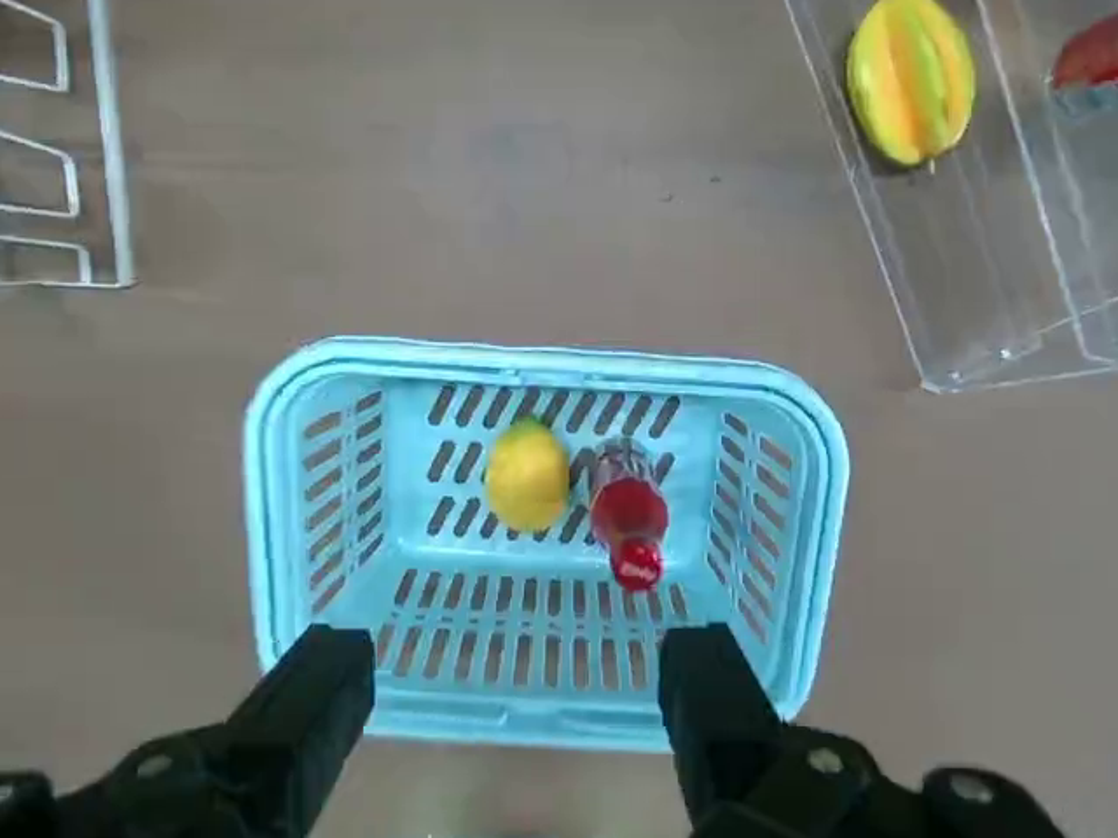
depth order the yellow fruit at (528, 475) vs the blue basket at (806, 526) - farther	yellow fruit
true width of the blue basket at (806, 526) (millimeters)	322
